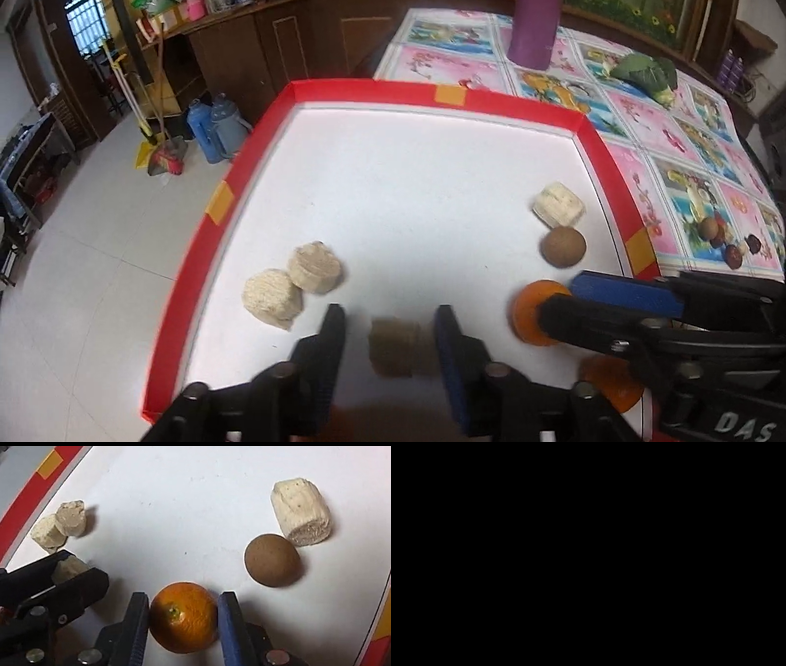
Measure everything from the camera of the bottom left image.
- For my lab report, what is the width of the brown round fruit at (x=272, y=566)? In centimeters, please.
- 2.3 centimeters.
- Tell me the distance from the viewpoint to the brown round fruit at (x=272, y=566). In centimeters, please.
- 11.8 centimeters.
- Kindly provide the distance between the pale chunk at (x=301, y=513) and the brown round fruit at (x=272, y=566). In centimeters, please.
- 2.6 centimeters.
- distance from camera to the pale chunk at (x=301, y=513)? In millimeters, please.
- 119 millimeters.
